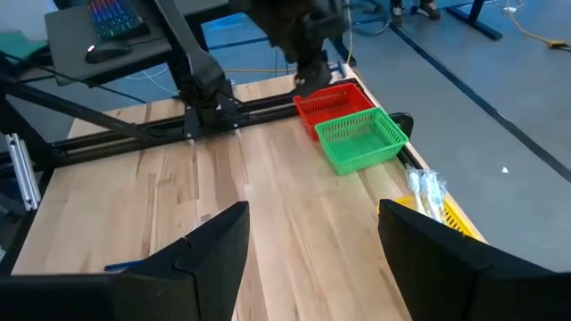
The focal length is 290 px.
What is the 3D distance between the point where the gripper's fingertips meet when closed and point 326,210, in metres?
0.421

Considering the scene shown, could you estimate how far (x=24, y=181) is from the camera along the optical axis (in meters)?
0.561

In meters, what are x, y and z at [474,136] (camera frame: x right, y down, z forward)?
(1.147, -0.148, 1.789)

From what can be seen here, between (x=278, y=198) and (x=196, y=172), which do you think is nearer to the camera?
(x=278, y=198)

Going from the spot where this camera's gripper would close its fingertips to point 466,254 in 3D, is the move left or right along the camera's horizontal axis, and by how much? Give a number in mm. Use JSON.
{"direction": "right", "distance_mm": 29}

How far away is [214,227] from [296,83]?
38.9 cm

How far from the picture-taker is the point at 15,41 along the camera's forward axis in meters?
2.668

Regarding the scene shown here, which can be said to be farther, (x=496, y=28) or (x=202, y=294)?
(x=496, y=28)

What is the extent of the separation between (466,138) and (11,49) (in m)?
3.776

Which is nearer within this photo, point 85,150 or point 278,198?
point 278,198

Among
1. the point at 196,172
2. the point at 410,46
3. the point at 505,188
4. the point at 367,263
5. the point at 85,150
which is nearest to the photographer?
the point at 367,263

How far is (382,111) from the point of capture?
60.3cm

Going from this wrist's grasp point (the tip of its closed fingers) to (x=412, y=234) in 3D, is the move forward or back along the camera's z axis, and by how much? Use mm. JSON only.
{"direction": "back", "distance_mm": 28}

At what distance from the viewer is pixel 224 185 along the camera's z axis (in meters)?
0.574

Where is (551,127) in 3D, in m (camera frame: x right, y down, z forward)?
(1.640, -0.205, 1.791)

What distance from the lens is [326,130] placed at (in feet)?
1.975

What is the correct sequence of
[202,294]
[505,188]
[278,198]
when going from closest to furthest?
[202,294], [278,198], [505,188]

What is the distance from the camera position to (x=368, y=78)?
2292mm

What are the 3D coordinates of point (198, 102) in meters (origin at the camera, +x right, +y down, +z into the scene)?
(-0.198, -0.124, 0.619)

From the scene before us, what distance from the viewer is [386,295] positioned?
41.5 cm

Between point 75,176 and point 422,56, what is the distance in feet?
8.576

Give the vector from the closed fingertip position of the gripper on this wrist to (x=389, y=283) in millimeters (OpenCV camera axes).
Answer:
(136, 165, 317)

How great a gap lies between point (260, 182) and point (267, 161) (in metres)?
0.055

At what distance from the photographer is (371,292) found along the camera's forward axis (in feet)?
1.380

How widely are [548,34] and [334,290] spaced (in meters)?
3.354

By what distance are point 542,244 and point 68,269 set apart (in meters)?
1.735

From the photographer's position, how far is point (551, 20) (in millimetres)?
2713
